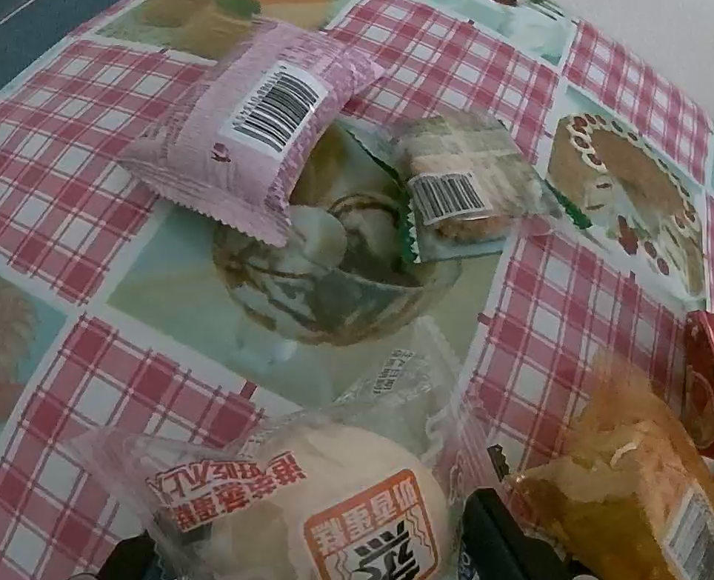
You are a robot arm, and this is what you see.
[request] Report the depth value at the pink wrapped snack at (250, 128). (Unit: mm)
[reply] 129 millimeters.
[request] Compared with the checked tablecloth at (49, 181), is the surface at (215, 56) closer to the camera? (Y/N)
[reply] N.
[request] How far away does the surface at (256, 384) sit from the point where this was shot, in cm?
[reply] 12.8 centimeters.
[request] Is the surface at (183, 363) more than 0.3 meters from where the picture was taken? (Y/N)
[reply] N.
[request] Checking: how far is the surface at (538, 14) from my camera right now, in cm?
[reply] 24.3 centimeters.
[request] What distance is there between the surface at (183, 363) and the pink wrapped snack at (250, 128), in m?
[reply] 0.073 meters.
